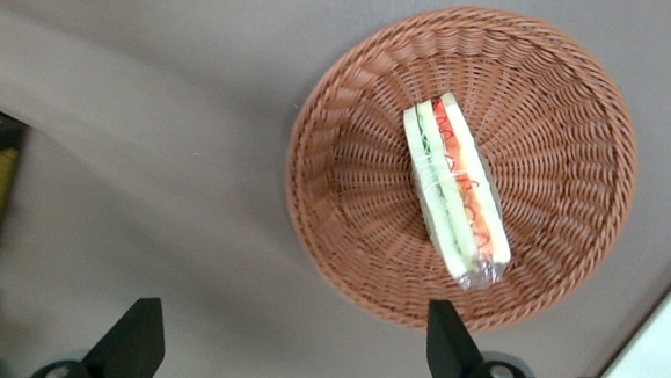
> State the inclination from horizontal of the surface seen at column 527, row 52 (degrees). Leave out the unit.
64
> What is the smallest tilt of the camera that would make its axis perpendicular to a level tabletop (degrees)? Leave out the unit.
19
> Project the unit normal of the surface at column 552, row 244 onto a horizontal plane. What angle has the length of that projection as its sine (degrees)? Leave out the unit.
63
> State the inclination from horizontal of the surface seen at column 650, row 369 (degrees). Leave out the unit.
0
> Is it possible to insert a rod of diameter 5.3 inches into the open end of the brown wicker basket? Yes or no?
yes
